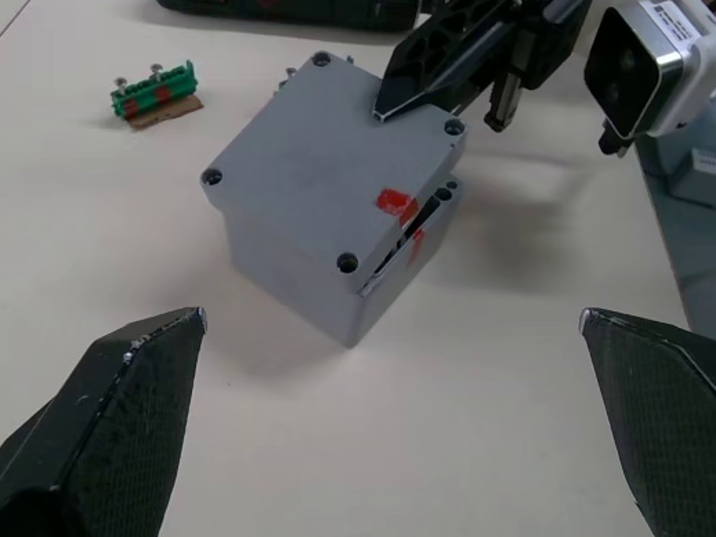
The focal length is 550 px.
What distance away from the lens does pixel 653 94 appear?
0.19 meters

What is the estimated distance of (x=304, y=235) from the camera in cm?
18.1

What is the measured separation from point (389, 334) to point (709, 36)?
0.16 metres

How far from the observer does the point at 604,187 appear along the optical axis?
0.30m

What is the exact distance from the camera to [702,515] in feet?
0.22

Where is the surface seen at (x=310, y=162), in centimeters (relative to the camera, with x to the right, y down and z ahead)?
(-1.7, -3.8, 19.5)

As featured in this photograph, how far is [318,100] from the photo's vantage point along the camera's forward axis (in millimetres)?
209

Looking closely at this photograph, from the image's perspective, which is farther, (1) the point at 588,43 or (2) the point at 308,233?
(1) the point at 588,43

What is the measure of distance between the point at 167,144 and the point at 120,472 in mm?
255

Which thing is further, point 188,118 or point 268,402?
point 188,118

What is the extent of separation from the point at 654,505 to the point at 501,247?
200 mm

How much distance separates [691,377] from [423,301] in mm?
180

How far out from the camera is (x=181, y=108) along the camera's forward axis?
305 mm

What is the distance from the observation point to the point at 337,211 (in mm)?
185

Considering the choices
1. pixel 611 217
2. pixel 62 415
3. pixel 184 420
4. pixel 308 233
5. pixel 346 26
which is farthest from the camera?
pixel 346 26

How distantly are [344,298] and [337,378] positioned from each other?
0.137ft

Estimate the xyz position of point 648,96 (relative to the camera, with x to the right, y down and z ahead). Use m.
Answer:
(0.102, -0.060, 0.192)

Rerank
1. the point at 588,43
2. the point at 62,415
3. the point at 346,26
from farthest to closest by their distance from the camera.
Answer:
the point at 346,26 → the point at 588,43 → the point at 62,415

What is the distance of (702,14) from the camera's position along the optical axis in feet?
0.64

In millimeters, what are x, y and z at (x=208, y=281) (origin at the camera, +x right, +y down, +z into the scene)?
(-68, 6, 243)

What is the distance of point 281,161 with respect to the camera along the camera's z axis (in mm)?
196

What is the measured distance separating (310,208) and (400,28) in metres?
0.23
